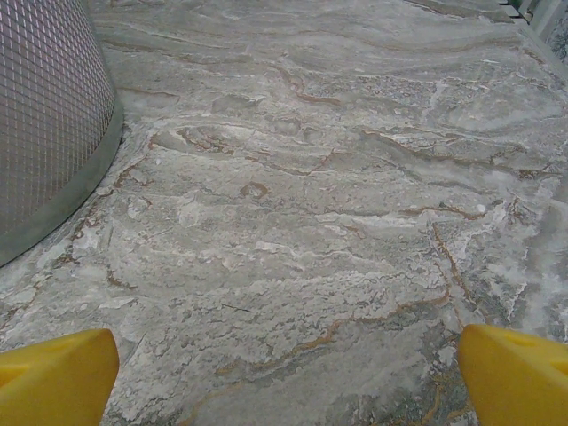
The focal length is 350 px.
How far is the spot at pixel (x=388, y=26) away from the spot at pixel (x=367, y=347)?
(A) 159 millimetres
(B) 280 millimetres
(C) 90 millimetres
(B)
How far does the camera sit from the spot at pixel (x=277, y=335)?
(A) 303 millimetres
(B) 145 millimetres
(B)
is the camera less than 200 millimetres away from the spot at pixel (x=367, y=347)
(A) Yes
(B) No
(A)
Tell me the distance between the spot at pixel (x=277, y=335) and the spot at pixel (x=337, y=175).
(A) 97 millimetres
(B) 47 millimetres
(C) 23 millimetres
(A)
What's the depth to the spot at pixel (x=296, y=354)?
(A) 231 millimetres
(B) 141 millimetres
(B)
